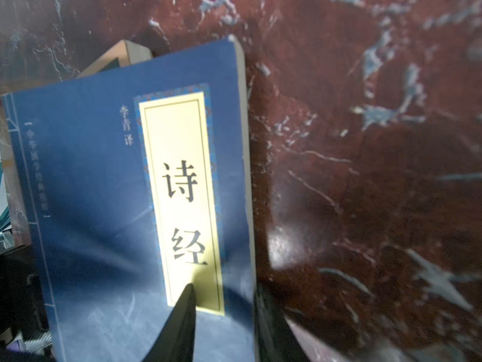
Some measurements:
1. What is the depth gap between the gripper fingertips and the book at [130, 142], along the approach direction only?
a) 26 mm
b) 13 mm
a
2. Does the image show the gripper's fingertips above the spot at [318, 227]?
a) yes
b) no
b
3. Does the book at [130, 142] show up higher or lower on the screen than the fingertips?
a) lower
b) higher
b
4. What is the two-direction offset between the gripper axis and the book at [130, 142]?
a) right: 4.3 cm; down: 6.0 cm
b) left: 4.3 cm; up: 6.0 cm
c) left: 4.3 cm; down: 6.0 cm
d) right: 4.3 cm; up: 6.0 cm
b
